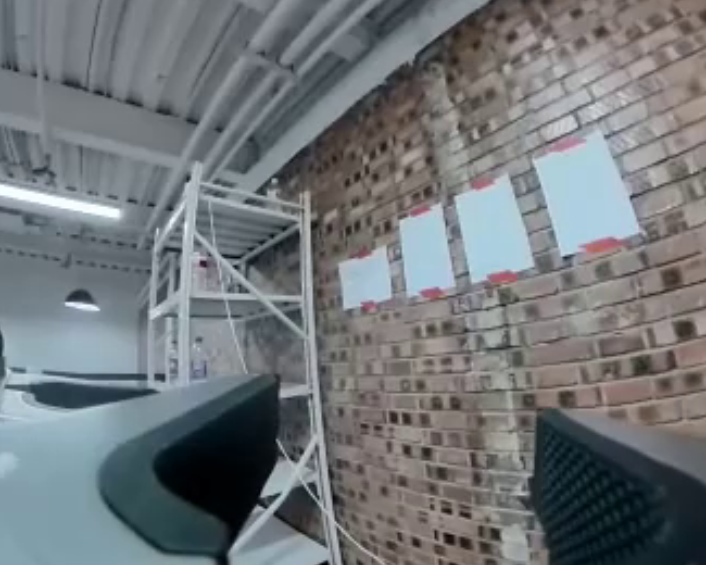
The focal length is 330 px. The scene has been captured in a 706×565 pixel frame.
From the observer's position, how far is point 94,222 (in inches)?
154.47

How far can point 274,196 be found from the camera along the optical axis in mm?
1695

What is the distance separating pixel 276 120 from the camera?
7.696 ft

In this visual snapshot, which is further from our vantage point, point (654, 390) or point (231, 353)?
point (231, 353)

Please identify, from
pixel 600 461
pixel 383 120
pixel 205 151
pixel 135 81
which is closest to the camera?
pixel 600 461

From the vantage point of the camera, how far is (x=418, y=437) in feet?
3.657

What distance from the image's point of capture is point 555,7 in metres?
0.719

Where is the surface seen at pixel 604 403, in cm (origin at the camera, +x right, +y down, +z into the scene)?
(60.3, 32.4, 66.8)

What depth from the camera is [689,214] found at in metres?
0.513

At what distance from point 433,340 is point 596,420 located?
1045 mm

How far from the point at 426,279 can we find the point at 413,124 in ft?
2.064

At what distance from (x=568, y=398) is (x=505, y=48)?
1.130 m

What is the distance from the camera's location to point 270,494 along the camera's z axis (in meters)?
1.321

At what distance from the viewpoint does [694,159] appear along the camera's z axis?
49.0cm

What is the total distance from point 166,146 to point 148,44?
804mm

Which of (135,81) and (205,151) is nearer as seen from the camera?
(135,81)

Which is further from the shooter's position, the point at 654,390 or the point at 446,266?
the point at 446,266

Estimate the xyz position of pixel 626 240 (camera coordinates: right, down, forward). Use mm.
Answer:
(662, -80, 635)

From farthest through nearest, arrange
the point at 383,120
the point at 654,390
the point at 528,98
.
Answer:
the point at 383,120 > the point at 528,98 > the point at 654,390

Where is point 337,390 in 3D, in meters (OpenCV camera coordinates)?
(-0.072, 0.481, 1.474)

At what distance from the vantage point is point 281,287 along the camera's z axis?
6.400 ft

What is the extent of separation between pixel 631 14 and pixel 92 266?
6.879 m

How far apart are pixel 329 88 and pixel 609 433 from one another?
2058mm
